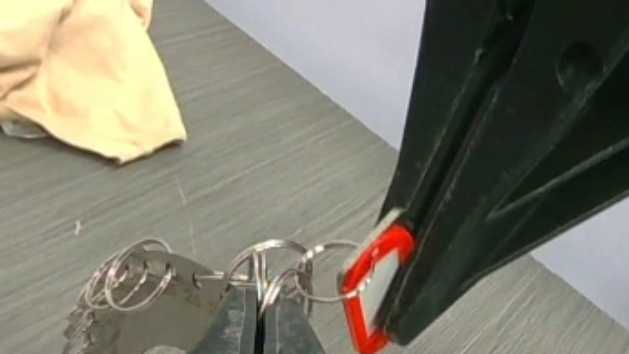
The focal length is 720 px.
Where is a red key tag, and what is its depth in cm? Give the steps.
Location: (388, 247)
Edges: (354, 346), (391, 211)
Span in the image = sqrt((391 - 354)^2 + (346 - 211)^2) = 140 px
True span: about 3.4 cm
Depth = focal length * true span / span in the image = 720 * 3.4 / 140 = 17.5 cm
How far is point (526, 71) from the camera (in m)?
0.141
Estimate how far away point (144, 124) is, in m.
0.579
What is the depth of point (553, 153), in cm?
16.6
